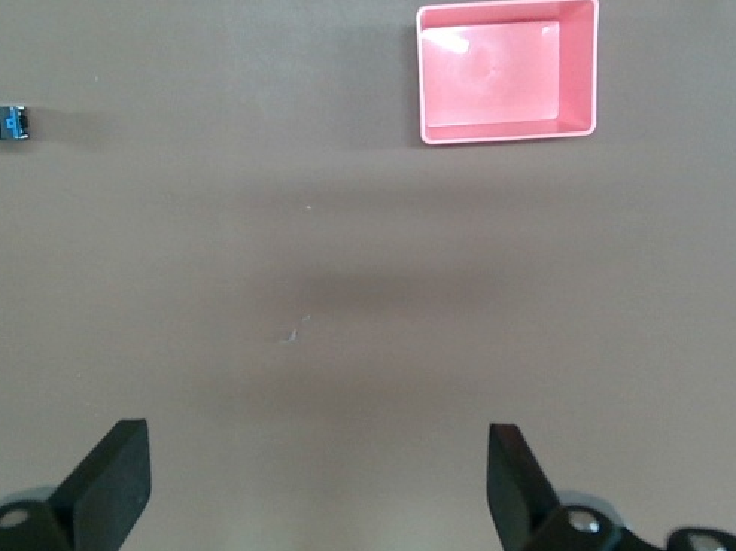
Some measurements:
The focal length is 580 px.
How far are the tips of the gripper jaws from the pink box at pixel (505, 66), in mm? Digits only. 444
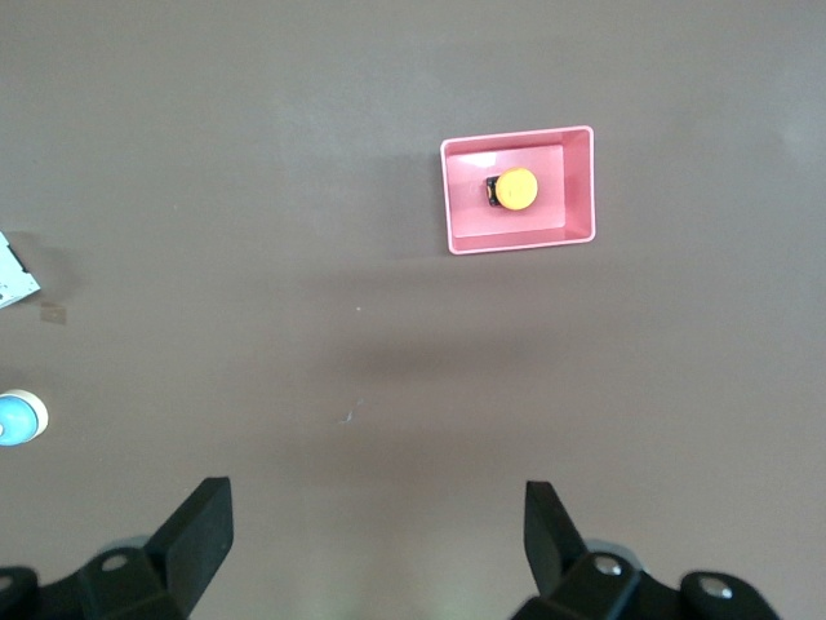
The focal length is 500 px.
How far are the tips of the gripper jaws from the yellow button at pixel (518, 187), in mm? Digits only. 368
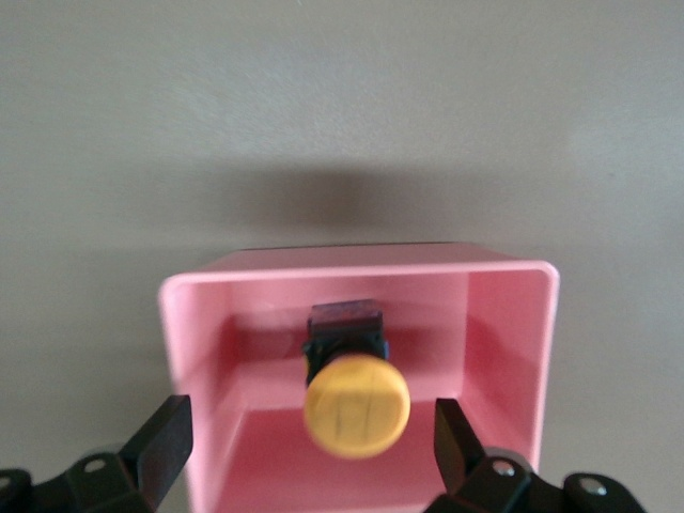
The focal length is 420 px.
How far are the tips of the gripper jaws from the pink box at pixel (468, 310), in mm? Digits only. 107
